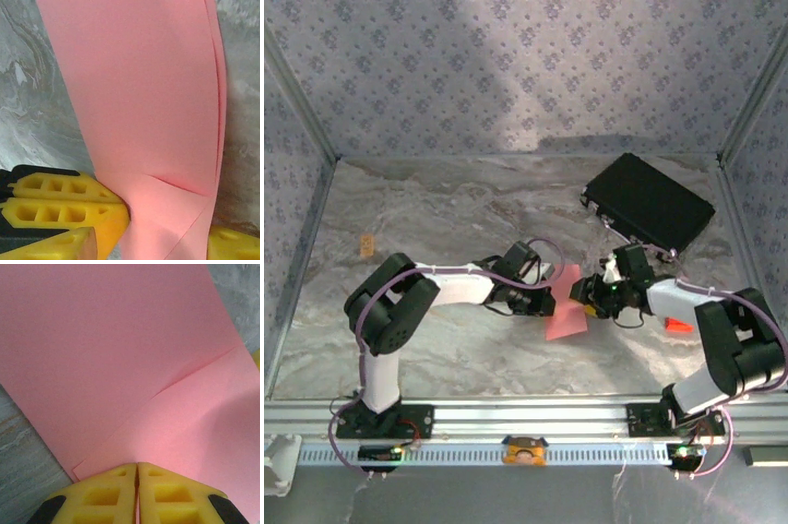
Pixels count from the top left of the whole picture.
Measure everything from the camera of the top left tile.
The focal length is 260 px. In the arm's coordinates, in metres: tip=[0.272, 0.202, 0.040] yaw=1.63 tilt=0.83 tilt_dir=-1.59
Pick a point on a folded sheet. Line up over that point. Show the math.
Folded sheet: pixel (143, 80)
Spot straight below the gripper: (189, 208)
Error right in the picture ~ -0.026 m
Error up in the picture ~ 0.051 m
Picture right, in the arm's axes = (cos(yaw), sin(yaw)) = (cos(1.63), sin(1.63)) = (-0.059, 0.998)
Picture up, in the arm's axes = (-sin(yaw), cos(yaw)) = (-0.998, -0.059)
Move = error right * picture right + error up * picture up = -0.026 * (-0.059, 0.998) + 0.051 * (-0.998, -0.059) = (-0.049, -0.029) m
Goal = tip + move = (0.272, 0.202) + (-0.049, -0.029) = (0.223, 0.173) m
Length of the move = sqrt((-0.049)**2 + (-0.029)**2) = 0.057 m
Lined up to begin with (within 0.02 m)? 0.057 >= 0.02, so no
